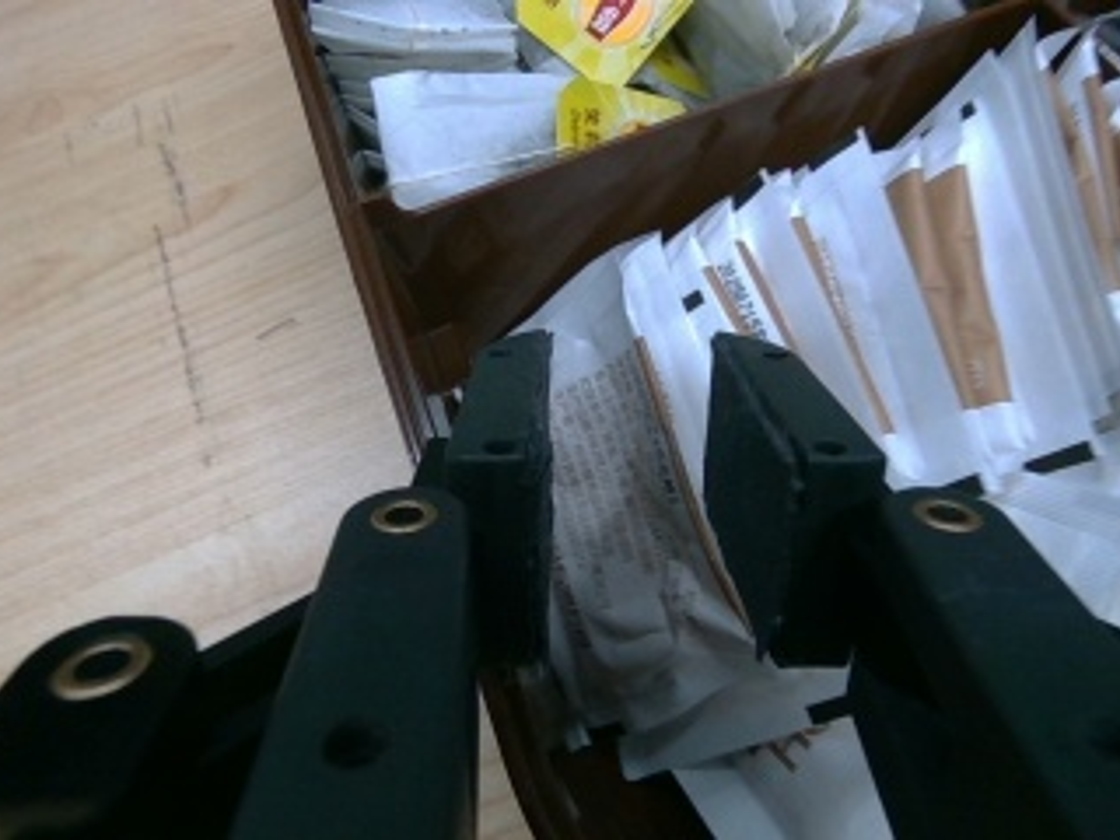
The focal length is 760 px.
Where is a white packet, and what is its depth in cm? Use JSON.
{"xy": [467, 120], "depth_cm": 14.2}
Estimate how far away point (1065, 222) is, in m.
0.113
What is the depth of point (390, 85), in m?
0.140
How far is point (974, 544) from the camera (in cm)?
6.9
